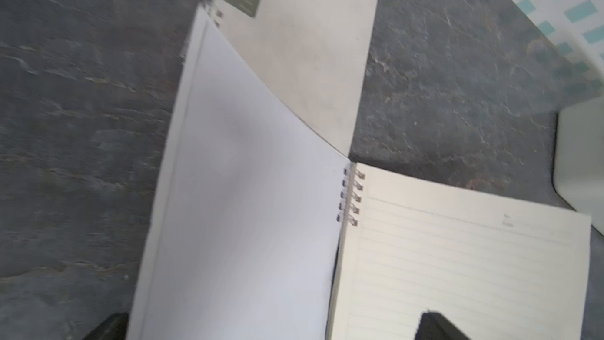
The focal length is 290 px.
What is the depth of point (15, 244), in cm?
16.0
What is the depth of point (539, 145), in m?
0.417
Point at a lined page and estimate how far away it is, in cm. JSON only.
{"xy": [479, 257], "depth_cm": 24.5}
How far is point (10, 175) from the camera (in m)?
0.163
